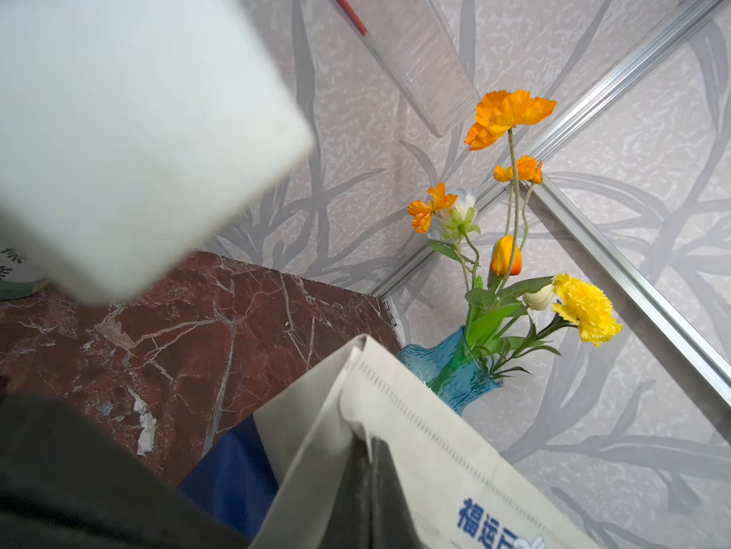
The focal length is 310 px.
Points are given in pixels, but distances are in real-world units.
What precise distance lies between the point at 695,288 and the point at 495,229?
0.30m

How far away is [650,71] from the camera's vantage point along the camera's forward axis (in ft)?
1.65

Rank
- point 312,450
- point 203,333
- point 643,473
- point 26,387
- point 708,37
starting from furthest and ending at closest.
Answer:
point 708,37 → point 643,473 → point 203,333 → point 26,387 → point 312,450

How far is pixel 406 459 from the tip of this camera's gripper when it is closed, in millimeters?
14

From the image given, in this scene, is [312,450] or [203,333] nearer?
[312,450]

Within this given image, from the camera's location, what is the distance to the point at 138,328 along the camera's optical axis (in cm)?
31.0

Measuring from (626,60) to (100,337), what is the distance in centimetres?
80.0

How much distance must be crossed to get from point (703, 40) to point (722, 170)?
198mm

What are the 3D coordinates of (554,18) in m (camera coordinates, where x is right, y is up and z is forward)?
(0.258, 0.323, 0.418)

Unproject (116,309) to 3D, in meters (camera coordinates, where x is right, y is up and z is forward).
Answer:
(-0.246, -0.032, 0.306)

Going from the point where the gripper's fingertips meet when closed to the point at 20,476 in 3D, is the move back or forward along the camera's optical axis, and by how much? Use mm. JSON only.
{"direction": "back", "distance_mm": 44}

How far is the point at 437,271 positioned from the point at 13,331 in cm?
62.0

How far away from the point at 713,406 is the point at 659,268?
0.586 ft

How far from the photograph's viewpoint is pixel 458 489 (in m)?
0.11

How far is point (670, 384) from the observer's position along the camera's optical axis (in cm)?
42.4

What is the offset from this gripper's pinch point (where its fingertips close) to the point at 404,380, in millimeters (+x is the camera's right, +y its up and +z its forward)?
(11, 19, 7)

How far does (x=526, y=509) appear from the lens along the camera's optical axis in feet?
0.40

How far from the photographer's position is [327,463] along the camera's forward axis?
91 millimetres

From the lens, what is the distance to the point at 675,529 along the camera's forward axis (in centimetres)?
39.5

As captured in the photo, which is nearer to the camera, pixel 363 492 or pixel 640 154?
pixel 363 492

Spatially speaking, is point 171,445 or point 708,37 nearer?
point 171,445

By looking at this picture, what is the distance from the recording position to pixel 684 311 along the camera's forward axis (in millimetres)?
429

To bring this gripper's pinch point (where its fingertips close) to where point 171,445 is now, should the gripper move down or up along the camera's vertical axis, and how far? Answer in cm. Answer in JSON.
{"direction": "down", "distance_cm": 8.9}

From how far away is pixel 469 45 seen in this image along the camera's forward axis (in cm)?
40.4

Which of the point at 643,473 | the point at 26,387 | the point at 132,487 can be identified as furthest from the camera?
the point at 643,473

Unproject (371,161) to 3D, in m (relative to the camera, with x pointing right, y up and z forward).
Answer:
(0.009, 0.166, 0.488)

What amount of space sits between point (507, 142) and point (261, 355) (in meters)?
0.53
